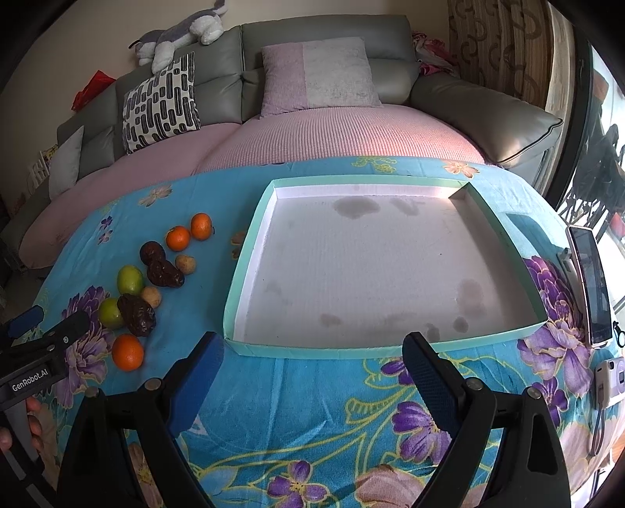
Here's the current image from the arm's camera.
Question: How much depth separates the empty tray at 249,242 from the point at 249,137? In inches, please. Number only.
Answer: 11.5

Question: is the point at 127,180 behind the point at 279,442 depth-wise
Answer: yes

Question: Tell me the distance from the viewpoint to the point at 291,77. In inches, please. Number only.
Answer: 24.1

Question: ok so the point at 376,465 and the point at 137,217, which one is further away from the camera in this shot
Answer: point at 137,217

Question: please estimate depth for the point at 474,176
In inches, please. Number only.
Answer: 13.6

